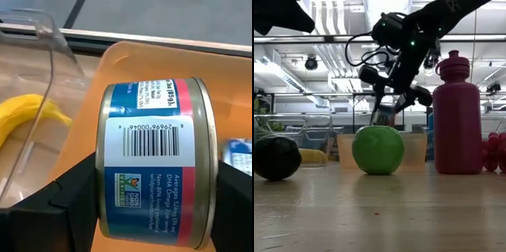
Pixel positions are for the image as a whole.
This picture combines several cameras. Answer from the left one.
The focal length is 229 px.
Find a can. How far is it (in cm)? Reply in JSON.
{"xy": [152, 164], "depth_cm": 8.1}
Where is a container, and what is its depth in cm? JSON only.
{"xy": [13, 57], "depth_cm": 35.4}
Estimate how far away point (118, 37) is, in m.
0.293
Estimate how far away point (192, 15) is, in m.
1.144
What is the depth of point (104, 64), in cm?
22.3
